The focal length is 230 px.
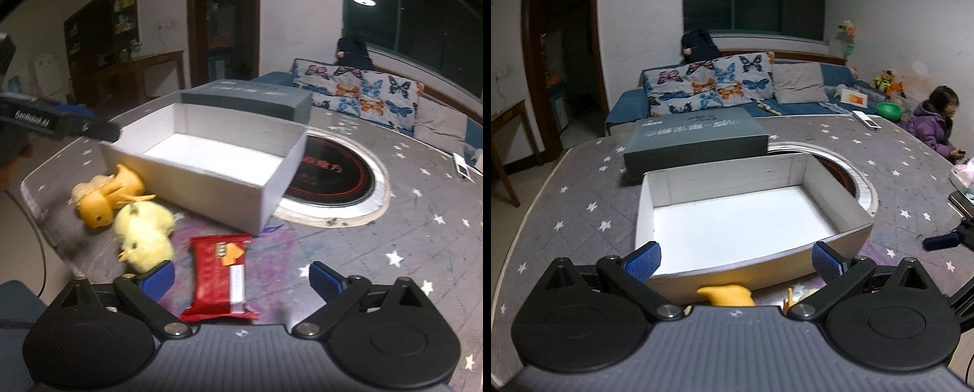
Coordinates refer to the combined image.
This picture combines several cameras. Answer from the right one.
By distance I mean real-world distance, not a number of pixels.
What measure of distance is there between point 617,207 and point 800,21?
327.7 cm

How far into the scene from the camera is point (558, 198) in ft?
1.28

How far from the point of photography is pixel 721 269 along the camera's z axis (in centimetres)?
20.5

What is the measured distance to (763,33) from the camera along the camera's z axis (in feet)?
7.77

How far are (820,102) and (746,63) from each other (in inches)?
31.46

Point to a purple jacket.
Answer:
[932,125]

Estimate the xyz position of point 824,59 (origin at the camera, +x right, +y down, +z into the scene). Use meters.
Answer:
(1.114, -1.653, 2.286)

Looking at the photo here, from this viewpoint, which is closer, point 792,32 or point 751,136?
point 751,136

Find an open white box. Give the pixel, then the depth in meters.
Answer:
[732, 224], 0.337 meters

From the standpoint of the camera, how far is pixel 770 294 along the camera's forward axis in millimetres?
247

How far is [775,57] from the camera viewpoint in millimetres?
2045

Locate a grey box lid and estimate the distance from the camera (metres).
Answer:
(694, 140), 0.408 metres

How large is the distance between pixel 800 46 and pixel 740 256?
10.129 ft

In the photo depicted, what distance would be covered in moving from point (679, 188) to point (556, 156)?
7.802ft

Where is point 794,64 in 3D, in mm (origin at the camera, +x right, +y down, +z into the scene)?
(601, -1276, 1913)

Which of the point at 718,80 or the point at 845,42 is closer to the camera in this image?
the point at 718,80

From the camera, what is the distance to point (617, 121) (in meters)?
1.21

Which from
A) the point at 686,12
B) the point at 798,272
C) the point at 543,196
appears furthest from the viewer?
the point at 686,12

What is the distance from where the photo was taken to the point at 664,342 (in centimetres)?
4.6

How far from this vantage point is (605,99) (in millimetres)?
1765

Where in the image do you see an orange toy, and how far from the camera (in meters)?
(725,295), 0.208 meters
